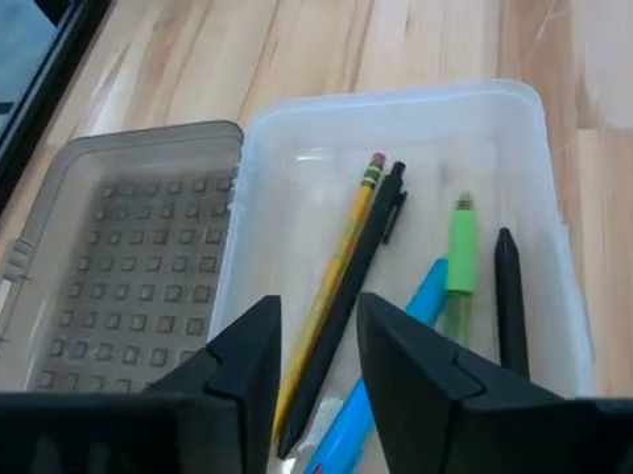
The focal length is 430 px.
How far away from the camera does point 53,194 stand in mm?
251

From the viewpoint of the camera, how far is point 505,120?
19.7 centimetres

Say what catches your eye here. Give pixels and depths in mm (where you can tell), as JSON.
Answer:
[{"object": "yellow pencil", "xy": [339, 257], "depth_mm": 200}, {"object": "green marker", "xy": [463, 250], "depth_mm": 186}, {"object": "black pen", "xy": [352, 296]}]

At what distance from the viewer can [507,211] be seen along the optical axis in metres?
0.202

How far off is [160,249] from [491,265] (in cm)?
17.2

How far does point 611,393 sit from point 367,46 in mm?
221

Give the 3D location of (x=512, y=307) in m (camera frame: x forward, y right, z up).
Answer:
(0.177, 0.078, -0.028)

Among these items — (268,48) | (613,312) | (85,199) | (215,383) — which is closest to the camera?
(215,383)

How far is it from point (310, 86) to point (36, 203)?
18.4cm

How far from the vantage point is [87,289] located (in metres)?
0.238

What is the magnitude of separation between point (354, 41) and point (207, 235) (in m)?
0.156

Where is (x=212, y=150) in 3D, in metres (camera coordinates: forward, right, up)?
(0.244, -0.060, 0.050)

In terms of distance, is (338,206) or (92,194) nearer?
(338,206)

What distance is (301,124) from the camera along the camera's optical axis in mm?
221

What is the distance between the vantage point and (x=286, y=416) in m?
0.174

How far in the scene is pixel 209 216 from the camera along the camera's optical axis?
239mm

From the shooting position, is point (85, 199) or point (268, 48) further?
point (268, 48)

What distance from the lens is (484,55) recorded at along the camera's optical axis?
24.6cm
